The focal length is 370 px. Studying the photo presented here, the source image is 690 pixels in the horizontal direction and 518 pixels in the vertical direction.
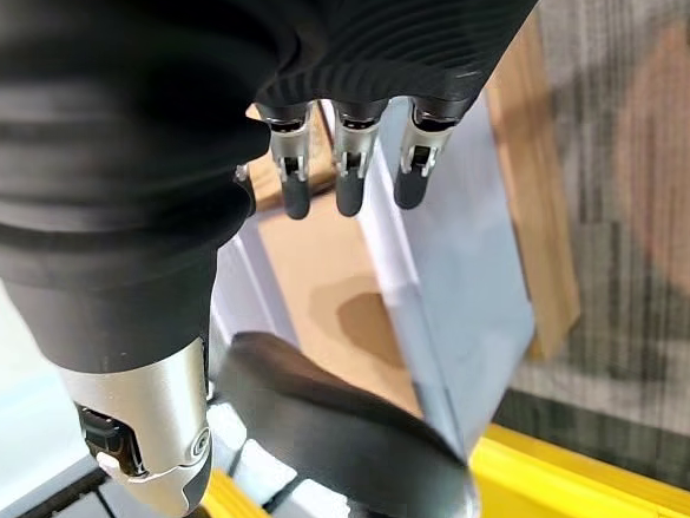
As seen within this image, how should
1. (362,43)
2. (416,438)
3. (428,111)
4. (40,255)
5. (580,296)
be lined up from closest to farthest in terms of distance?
(40,255) → (362,43) → (428,111) → (416,438) → (580,296)

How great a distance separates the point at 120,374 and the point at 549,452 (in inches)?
29.16

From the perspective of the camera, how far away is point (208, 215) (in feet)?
0.207

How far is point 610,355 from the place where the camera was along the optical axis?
674 mm

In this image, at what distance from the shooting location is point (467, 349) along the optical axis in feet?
1.263

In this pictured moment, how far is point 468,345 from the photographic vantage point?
1.271 ft

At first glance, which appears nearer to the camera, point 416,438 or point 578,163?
point 416,438

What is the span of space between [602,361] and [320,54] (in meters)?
0.809

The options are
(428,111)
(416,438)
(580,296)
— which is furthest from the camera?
(580,296)

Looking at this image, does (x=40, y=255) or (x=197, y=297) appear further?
(x=197, y=297)

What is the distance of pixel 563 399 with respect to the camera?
77.1 cm

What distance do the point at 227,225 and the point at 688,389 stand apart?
0.816 m

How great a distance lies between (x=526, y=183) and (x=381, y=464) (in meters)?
0.447

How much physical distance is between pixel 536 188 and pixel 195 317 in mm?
584

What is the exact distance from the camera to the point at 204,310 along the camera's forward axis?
3.06 inches

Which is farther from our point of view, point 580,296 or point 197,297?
point 580,296

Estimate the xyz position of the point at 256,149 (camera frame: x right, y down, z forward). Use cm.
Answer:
(-1.6, -2.0, 6.7)

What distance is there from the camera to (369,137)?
5.99 inches

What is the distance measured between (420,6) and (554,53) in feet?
2.129

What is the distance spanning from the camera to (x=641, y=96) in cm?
52.8

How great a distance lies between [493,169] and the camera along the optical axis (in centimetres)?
45.5

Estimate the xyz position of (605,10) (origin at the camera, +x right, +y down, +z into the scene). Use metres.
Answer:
(0.349, -0.333, 0.522)

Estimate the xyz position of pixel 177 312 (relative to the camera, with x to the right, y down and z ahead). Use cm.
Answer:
(-3.2, 1.0, 7.0)
